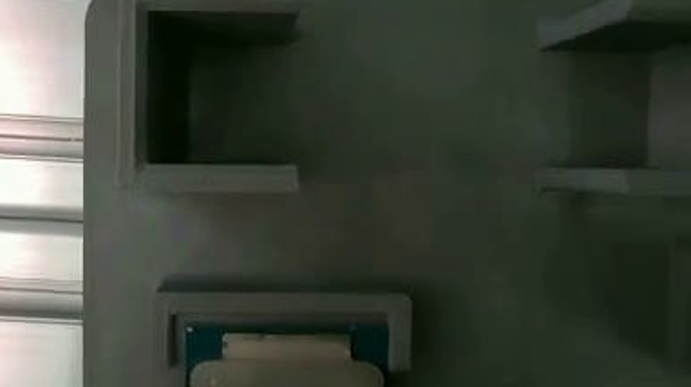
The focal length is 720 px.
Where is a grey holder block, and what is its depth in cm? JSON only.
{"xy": [684, 87], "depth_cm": 15.5}
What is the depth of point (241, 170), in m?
0.131
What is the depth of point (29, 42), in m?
0.173
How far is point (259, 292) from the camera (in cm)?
16.8
